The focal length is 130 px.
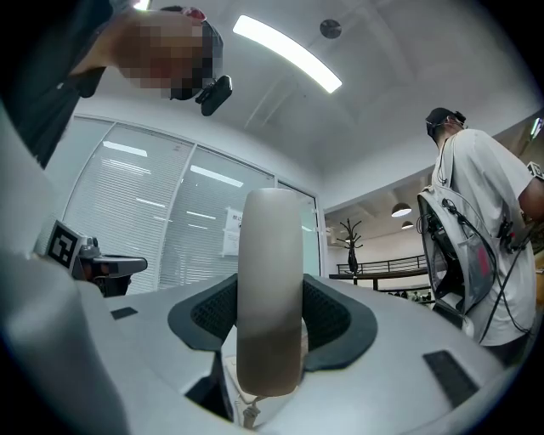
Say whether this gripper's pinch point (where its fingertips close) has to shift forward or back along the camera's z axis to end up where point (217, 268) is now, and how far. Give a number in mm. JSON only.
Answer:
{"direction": "forward", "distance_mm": 928}

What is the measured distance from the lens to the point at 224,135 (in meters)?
1.458

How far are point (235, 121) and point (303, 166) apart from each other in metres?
1.325

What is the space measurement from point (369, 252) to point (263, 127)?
505.4 cm

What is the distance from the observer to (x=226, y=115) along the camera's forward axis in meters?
1.553

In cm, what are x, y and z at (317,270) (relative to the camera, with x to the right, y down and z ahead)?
(69.6, 84.7, 178.1)

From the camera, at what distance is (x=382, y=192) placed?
59.43 inches

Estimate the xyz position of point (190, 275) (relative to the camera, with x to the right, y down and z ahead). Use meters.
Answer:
(-0.661, 0.507, 0.901)

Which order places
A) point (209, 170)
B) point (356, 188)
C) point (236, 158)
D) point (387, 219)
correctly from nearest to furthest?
point (209, 170) < point (236, 158) < point (356, 188) < point (387, 219)

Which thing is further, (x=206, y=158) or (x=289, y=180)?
(x=289, y=180)

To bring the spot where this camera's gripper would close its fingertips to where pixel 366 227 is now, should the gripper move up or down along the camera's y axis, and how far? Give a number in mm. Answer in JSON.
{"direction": "down", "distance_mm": 395}

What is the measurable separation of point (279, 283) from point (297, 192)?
1.967 m

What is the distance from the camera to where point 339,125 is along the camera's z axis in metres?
1.969

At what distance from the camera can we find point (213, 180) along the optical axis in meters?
1.240

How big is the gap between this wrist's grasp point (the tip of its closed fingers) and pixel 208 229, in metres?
1.133

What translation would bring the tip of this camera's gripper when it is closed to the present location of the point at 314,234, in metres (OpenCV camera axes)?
(0.679, 0.270, 1.835)

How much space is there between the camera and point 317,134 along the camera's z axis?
2231 mm

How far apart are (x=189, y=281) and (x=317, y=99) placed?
2.931 metres

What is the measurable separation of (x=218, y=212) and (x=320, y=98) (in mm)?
2329

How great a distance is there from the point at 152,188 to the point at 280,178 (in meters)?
1.501

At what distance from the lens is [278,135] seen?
2.049 m

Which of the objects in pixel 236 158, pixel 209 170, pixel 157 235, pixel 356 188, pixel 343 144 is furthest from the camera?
pixel 343 144

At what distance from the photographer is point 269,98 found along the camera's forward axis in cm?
158.9

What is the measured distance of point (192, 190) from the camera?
1.094 metres

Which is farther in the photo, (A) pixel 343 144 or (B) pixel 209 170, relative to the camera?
(A) pixel 343 144

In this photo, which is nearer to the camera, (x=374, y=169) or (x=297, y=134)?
(x=374, y=169)

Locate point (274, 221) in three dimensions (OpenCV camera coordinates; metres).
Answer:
(0.002, 0.005, 0.092)
